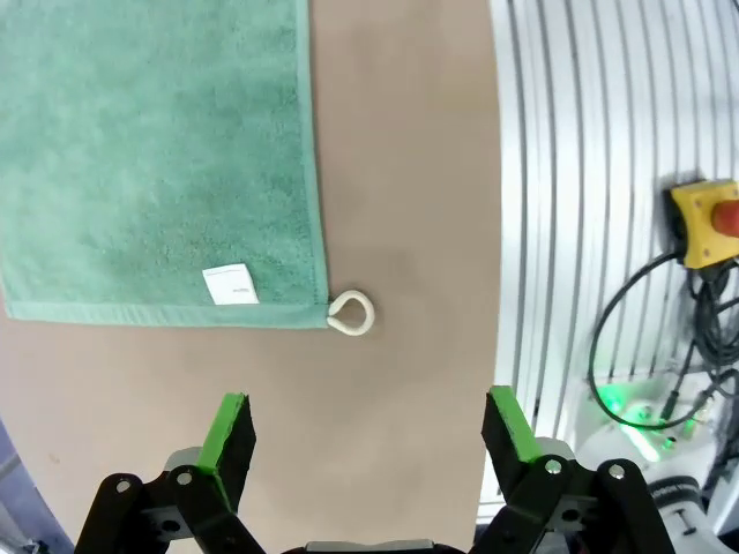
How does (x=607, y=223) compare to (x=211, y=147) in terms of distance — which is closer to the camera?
(x=211, y=147)

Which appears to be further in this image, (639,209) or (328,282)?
(639,209)

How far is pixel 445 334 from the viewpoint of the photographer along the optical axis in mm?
277

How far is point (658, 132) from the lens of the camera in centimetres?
33.6

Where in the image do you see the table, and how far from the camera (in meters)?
[404,173], 0.248 meters

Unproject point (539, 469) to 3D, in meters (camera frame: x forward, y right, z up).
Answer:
(0.093, 0.043, -0.046)

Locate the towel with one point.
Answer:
(151,151)

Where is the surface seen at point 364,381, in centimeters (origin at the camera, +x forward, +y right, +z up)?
(29.5, -0.2, -6.9)

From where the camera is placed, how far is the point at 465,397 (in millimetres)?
291

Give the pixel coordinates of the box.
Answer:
[701,225]

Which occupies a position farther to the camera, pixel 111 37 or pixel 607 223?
pixel 607 223

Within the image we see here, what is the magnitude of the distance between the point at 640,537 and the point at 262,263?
25.7 cm

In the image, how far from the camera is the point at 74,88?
246mm

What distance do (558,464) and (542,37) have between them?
38.2 centimetres

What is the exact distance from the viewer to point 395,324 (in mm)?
279

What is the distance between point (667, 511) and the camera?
29.0cm

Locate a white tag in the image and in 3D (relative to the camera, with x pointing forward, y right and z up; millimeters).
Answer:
(229, 285), at (283, -97, 0)

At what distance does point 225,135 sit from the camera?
0.821ft

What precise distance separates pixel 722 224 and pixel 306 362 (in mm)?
389

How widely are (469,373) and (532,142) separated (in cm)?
22.6

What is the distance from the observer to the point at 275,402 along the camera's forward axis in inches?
12.22
